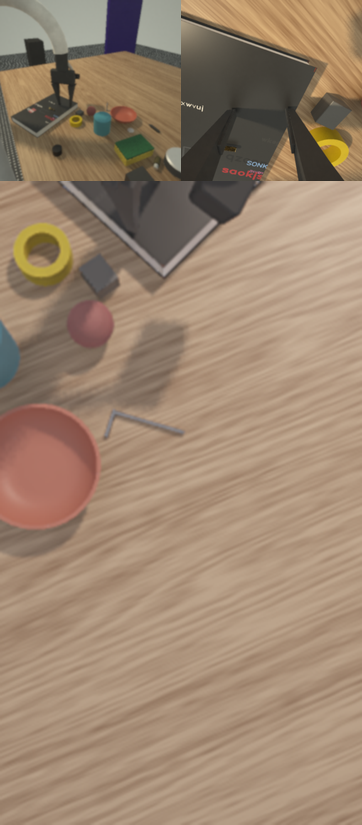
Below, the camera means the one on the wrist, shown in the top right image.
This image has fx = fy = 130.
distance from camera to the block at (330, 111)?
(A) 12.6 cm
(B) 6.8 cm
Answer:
A
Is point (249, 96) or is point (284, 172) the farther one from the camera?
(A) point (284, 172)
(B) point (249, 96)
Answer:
A
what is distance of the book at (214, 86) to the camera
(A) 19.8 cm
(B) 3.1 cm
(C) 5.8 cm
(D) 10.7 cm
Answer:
D
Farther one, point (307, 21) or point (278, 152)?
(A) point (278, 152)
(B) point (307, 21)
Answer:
A
